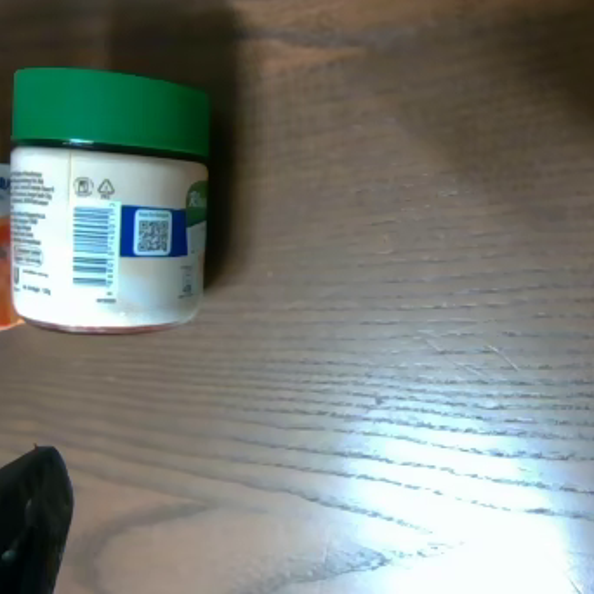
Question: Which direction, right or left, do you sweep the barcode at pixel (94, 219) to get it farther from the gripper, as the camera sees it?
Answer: left

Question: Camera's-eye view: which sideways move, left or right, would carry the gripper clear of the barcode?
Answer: right

